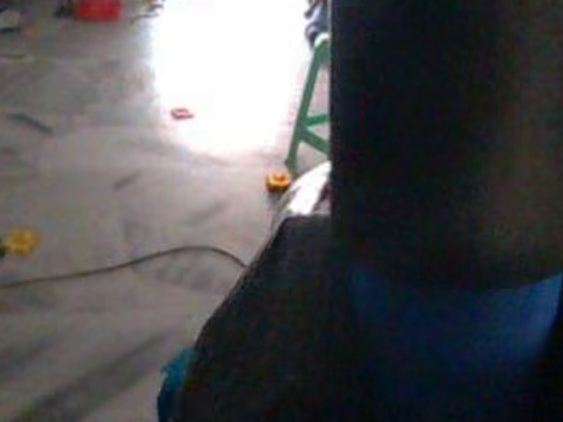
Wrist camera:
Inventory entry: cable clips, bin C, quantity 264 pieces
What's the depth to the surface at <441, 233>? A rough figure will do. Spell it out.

Two inches.

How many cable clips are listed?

264 pieces

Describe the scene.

A large dark object with a blue lower part fills the right side of a blurry view. Beyond it is a pale, shiny floor with a bright glare, a dark cable and a few small red and yellow items. Part of a green frame with legs stands near the top.

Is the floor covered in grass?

No, it's a smooth, pale floor.

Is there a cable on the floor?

Yes, a dark one.

